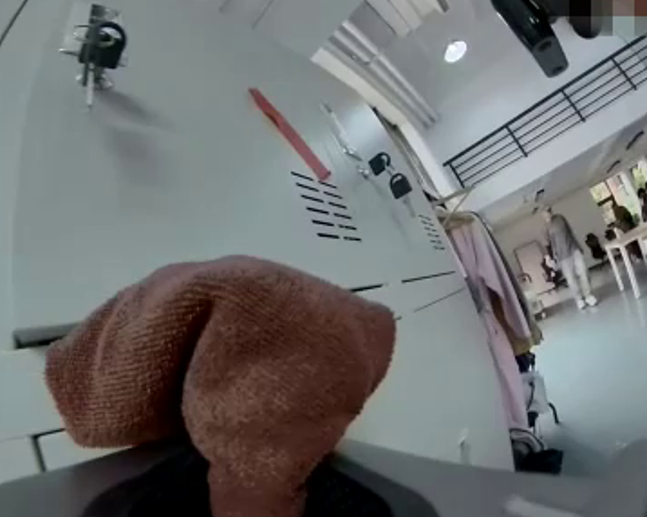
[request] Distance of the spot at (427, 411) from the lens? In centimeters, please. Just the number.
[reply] 21.5
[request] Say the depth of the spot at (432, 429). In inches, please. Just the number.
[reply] 8.4
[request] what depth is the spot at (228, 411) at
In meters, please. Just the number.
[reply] 0.056
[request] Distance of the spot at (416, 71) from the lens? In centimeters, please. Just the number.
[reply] 435.4
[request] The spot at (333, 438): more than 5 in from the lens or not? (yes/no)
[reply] No
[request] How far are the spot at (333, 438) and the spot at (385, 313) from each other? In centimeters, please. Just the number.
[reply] 3.9
